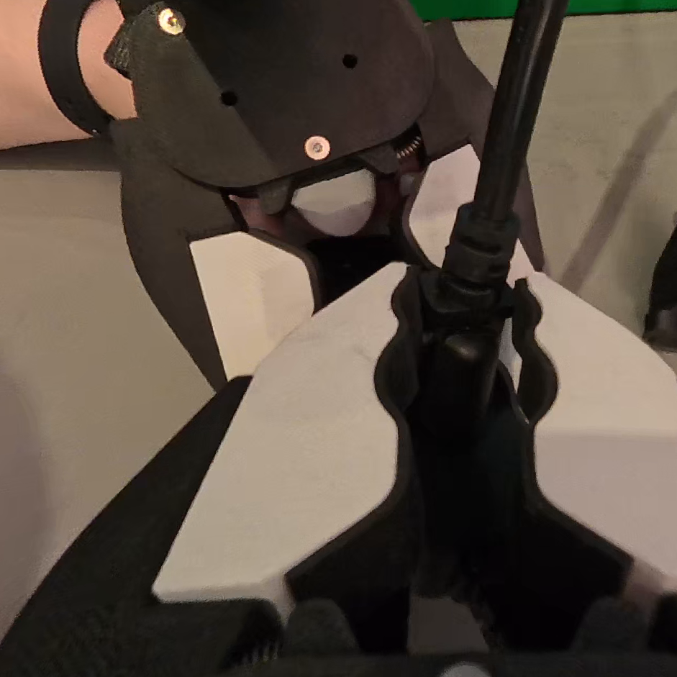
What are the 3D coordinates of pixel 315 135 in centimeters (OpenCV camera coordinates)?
(-0.4, -5.1, 14.5)

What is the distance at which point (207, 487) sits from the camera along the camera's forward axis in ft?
0.270

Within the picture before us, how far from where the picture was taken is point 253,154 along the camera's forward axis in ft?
0.481

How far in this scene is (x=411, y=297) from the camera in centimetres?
11.7

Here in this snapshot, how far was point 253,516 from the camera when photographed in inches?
3.04

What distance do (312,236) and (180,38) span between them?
0.085 m

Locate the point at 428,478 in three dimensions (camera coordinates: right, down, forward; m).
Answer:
(0.023, 0.033, 0.143)

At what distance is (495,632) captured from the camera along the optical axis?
15.3 cm

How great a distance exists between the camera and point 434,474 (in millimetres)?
142

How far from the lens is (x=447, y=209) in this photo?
0.495 ft

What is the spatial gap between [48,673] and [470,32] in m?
0.318

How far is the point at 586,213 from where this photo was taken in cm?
21.6

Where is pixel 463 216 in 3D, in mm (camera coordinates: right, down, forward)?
(26, -25, 115)

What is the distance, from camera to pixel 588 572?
0.213 ft
